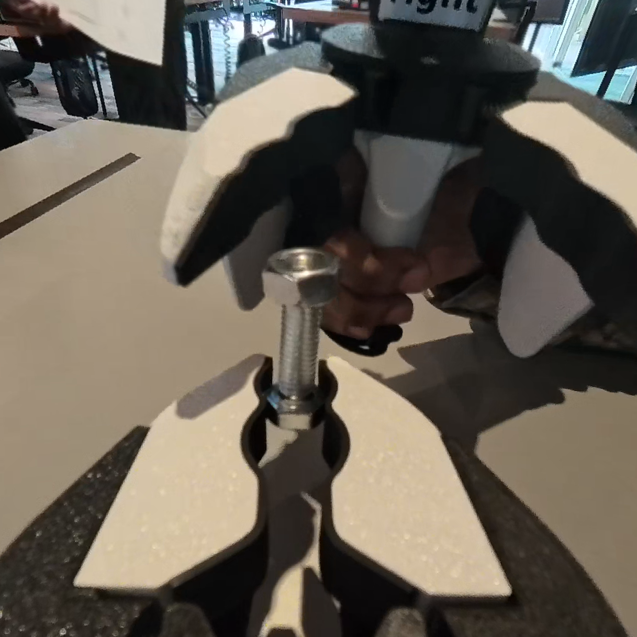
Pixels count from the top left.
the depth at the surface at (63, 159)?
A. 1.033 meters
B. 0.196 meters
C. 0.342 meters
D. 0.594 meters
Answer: D. 0.594 meters
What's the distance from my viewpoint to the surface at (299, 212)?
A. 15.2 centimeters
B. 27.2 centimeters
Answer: A. 15.2 centimeters
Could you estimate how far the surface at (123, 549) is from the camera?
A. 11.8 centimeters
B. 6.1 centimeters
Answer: B. 6.1 centimeters
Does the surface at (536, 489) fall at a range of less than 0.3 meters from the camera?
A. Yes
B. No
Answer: A. Yes
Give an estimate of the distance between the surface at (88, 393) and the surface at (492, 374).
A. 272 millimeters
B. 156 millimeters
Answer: A. 272 millimeters
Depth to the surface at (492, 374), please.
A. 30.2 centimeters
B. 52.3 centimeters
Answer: A. 30.2 centimeters
